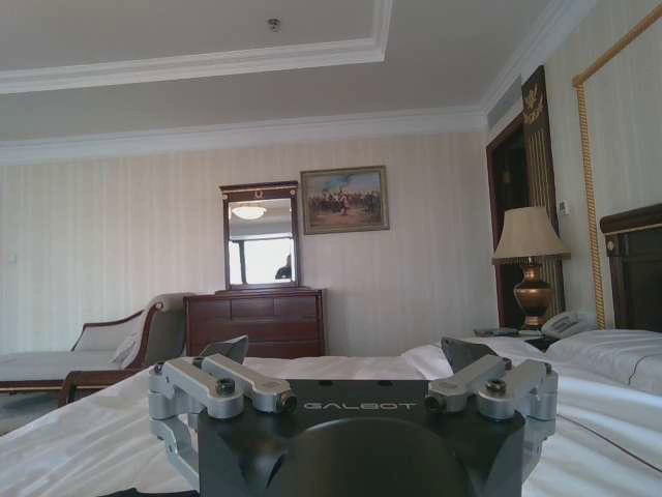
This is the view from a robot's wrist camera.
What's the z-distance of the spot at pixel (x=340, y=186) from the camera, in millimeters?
3763 millimeters
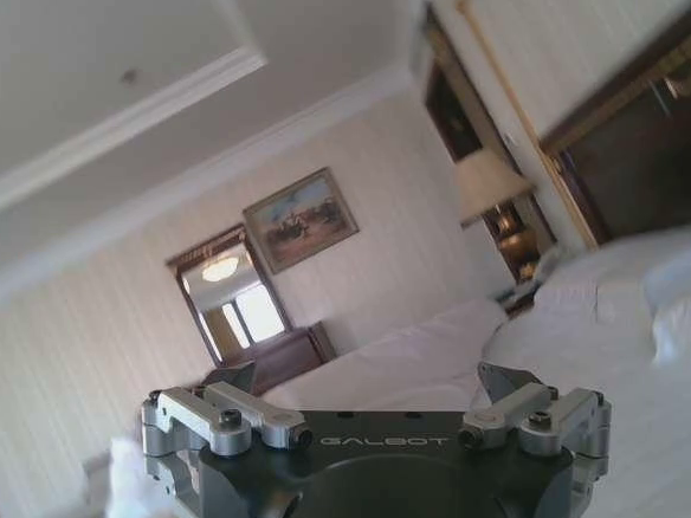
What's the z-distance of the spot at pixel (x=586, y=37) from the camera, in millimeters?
1479 millimeters
